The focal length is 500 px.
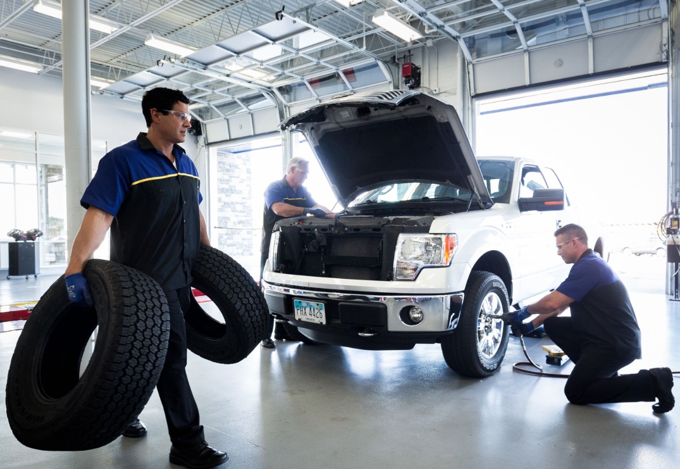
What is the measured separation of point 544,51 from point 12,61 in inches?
435

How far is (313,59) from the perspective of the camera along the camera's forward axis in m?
10.8

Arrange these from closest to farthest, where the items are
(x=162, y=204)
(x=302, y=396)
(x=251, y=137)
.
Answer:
(x=162, y=204)
(x=302, y=396)
(x=251, y=137)

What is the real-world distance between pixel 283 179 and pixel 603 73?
20.9 ft

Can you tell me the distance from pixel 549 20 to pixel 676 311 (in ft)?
17.6

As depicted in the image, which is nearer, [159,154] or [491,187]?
[159,154]

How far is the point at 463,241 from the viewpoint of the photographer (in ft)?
10.8

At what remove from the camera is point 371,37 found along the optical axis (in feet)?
34.9

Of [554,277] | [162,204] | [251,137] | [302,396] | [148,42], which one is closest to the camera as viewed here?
[162,204]

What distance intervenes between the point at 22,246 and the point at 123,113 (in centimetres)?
494

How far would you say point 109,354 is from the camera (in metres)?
1.87

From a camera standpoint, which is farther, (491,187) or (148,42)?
(148,42)

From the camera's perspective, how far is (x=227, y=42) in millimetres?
9617

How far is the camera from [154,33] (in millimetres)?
10594

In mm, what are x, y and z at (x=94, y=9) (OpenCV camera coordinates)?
(-4689, -4288, 9539)

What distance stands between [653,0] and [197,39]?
8.55m

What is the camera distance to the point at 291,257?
3.79 metres

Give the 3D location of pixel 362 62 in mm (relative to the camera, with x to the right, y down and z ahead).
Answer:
(488, -3706, 10797)

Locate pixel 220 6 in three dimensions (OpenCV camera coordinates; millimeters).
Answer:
(-2234, -4259, 9320)

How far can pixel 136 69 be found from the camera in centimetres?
1275

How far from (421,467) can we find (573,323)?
1.61 metres

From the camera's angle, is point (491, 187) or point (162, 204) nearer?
point (162, 204)

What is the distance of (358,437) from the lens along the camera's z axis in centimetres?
260
